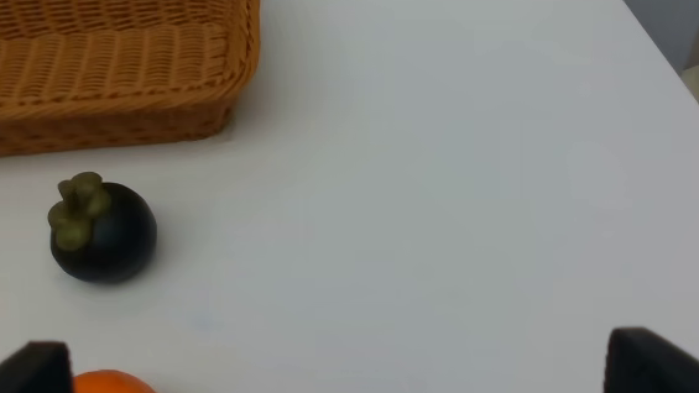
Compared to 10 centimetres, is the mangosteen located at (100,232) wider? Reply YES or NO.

NO.

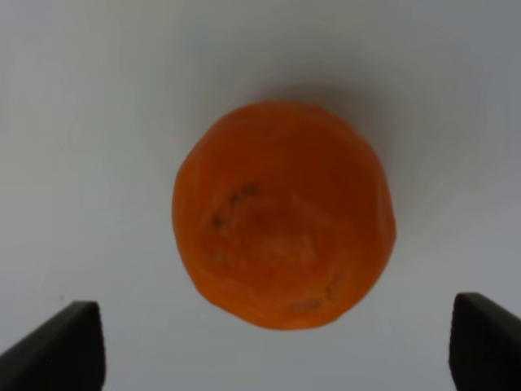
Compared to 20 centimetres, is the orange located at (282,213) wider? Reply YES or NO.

NO.

